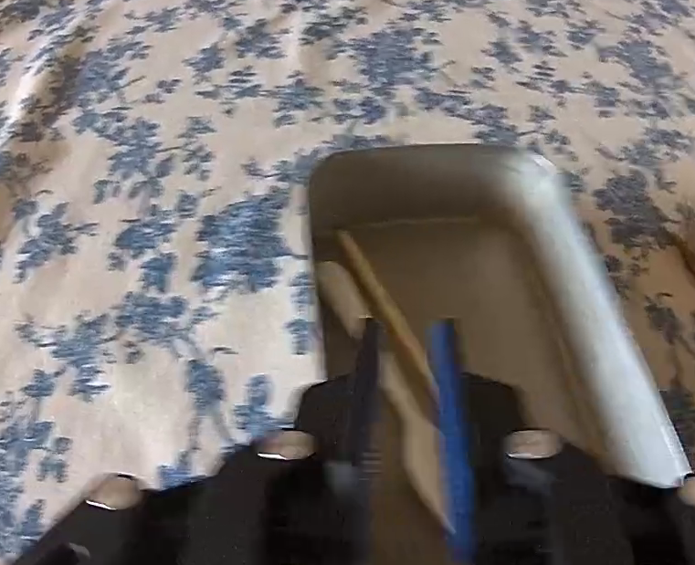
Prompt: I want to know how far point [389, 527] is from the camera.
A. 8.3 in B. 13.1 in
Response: A

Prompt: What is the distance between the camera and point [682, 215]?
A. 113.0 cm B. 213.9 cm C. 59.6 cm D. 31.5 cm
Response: D

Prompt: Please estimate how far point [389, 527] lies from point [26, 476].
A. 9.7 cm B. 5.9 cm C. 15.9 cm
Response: C

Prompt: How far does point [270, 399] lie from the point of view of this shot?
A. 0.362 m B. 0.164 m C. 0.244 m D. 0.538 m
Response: C

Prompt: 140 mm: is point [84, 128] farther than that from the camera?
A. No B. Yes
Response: B

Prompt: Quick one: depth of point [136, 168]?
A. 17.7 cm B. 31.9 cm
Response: B

